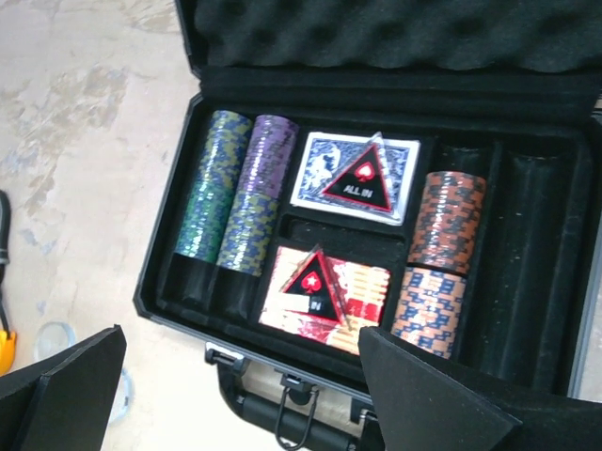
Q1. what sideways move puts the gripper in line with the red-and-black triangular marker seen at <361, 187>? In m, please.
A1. 0.092 meters to the right.

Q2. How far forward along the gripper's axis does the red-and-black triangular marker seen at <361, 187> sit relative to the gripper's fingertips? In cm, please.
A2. Approx. 17.1 centimeters.

